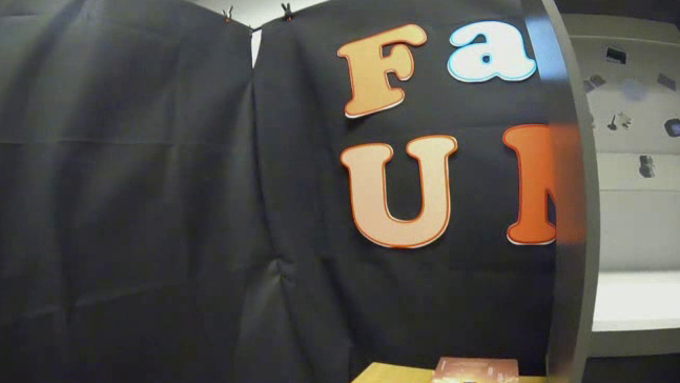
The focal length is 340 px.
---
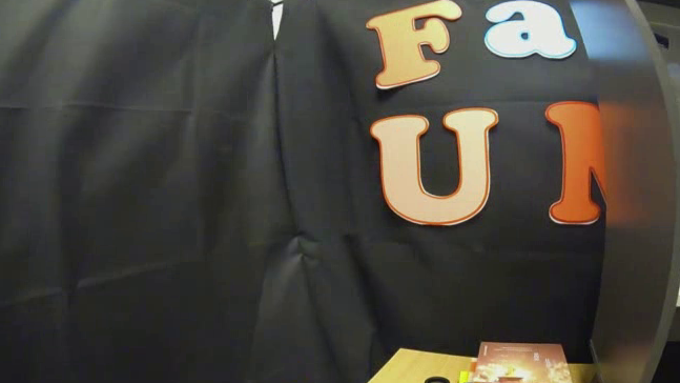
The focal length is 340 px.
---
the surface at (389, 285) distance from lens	86 centimetres.
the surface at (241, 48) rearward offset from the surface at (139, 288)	27 centimetres.
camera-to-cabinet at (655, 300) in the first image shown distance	27 centimetres.
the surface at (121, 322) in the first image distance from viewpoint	58 centimetres.
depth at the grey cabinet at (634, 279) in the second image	30 centimetres.
